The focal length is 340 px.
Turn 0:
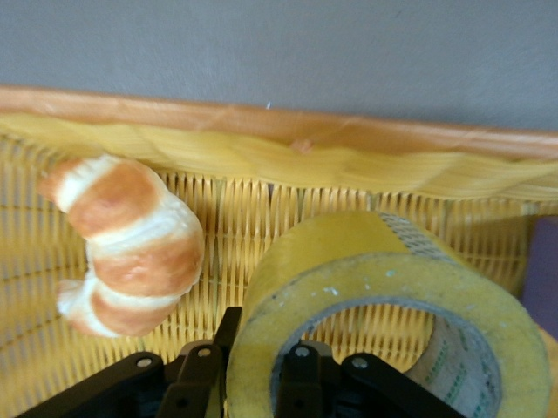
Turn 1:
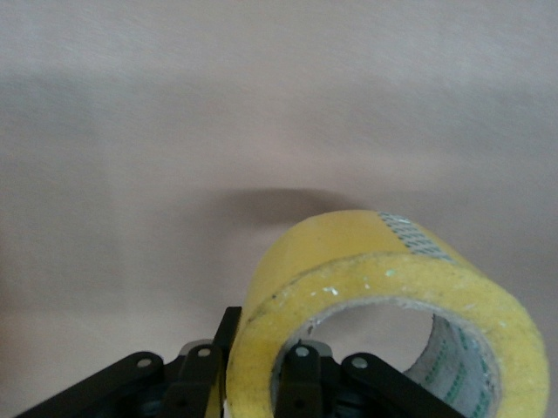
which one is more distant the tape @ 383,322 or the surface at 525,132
the tape @ 383,322
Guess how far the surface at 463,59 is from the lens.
approximately 0.17 m
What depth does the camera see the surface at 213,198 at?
approximately 0.19 m
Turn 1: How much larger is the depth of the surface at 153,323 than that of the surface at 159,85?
approximately 0.05 m
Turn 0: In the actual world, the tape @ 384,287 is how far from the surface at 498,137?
approximately 0.07 m
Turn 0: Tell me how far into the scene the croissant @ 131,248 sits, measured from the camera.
approximately 0.15 m
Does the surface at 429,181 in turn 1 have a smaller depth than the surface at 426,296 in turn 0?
no
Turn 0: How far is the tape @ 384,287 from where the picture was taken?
approximately 0.10 m
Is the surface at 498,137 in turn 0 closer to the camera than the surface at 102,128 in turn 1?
yes
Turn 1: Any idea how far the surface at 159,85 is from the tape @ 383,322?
approximately 0.20 m
